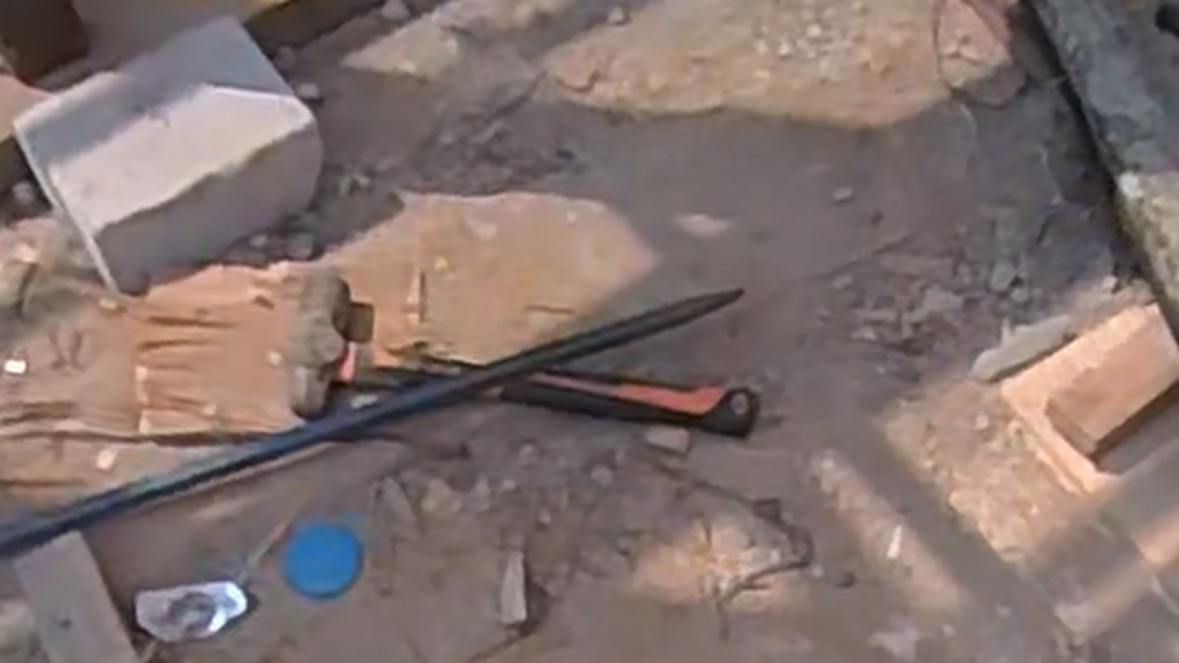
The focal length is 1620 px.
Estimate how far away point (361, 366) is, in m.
1.24
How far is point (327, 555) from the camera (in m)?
1.21
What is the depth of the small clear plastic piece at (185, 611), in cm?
119.7
